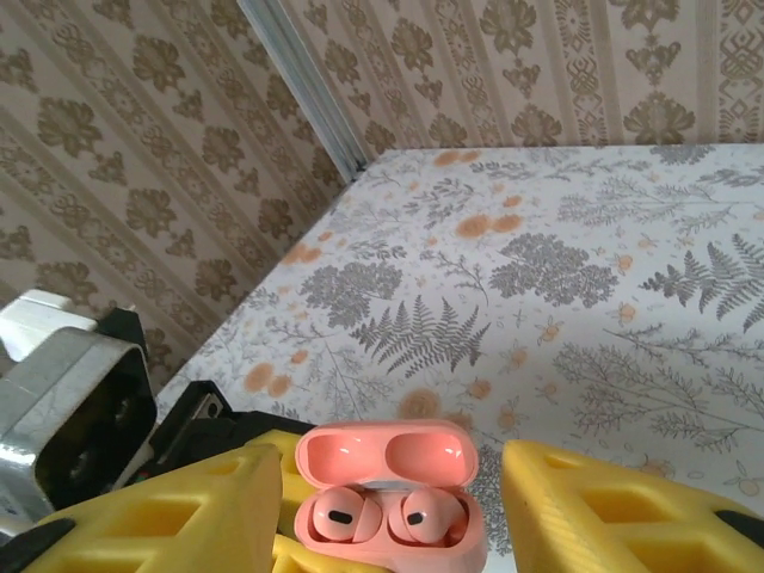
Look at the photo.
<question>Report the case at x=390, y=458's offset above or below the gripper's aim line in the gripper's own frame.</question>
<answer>down: 4.1 centimetres</answer>
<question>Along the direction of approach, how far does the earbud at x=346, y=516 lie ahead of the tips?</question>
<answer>about 2.8 centimetres</answer>
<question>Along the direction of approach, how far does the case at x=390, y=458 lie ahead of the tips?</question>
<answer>about 4.2 centimetres</answer>
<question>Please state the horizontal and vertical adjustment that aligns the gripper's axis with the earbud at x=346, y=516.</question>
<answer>left: 1.3 centimetres, down: 5.1 centimetres</answer>
